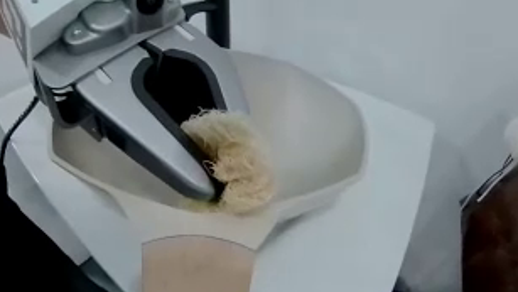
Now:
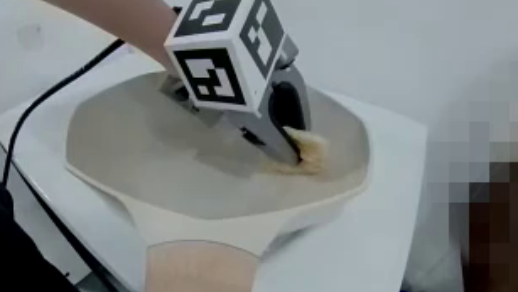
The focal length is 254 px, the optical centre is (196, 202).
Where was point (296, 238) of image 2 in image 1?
[290, 227]
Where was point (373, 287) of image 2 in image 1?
[365, 284]
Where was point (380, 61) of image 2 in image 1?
[386, 53]
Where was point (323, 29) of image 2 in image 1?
[328, 18]
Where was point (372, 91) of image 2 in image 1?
[377, 84]
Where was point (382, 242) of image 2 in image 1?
[377, 237]
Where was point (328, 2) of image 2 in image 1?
out of view
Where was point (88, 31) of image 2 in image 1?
hidden
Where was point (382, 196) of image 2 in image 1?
[380, 190]
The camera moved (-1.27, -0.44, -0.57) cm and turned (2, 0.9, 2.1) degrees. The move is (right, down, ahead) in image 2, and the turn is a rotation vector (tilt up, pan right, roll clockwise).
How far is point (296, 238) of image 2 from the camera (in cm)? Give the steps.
Same point in image 1: (290, 227)
Lens distortion: small
Without the rotation = (290, 227) rotated by (-2, -0.9, -2.1) degrees = (287, 232)
Disparity in x = 287 - 296 = -9 px, too small to triangulate
Estimated depth ≈ 20.6 cm
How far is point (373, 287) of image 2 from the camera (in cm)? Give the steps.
Same point in image 1: (365, 284)
Lens distortion: too large to triangulate
Estimated depth ≈ 16.6 cm
